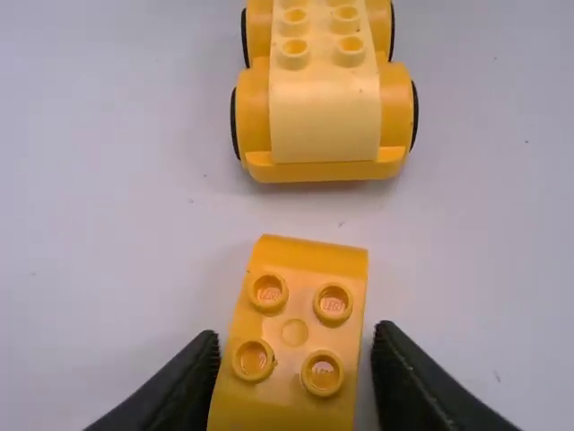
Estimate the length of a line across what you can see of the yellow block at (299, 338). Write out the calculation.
Actual size: about 3.2 cm
Edge pixels: (229, 332), (360, 345)
Size in the image = sqrt((360 - 229)^2 + (345 - 332)^2) = 132 px
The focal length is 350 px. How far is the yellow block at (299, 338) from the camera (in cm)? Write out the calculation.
Depth = focal length * actual size / size in the image = 350 * 3.2 / 132 = 8.5 cm
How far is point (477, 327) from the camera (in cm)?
10.2
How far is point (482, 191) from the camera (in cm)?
12.5
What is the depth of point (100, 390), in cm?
9.9
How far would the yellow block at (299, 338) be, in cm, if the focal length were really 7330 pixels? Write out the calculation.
Depth = focal length * actual size / size in the image = 7330 * 3.2 / 132 = 177.7 cm
